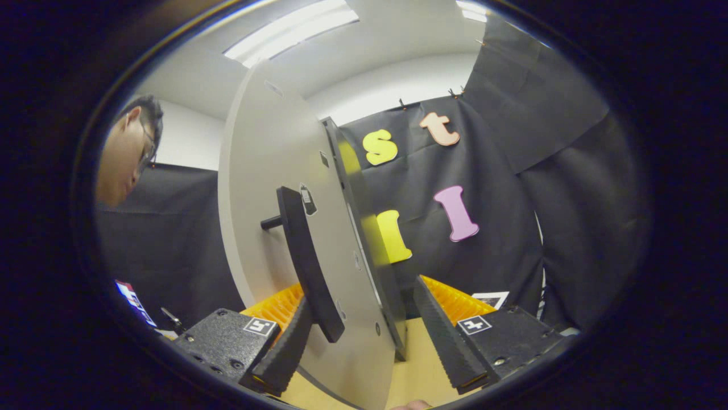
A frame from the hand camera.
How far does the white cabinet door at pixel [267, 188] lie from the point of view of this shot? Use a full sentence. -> The white cabinet door at pixel [267, 188] appears at a camera distance of 15.3 cm.
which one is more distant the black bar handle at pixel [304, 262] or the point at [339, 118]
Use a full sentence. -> For the black bar handle at pixel [304, 262] versus the point at [339, 118], the deeper object is the point at [339, 118].
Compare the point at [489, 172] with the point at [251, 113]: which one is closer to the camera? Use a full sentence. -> Depth-wise, of the point at [489, 172] and the point at [251, 113], the nearer is the point at [251, 113].
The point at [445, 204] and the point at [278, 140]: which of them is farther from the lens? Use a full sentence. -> Comparing how far the point at [445, 204] and the point at [278, 140] are from the camera, the farther is the point at [445, 204].
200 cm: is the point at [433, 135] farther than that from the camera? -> no
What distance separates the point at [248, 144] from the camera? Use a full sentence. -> Along the camera's viewing axis, the point at [248, 144] is 13.7 cm out.
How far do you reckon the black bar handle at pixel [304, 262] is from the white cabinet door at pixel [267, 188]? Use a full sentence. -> The Euclidean distance from the black bar handle at pixel [304, 262] to the white cabinet door at pixel [267, 188] measures 9.2 cm.
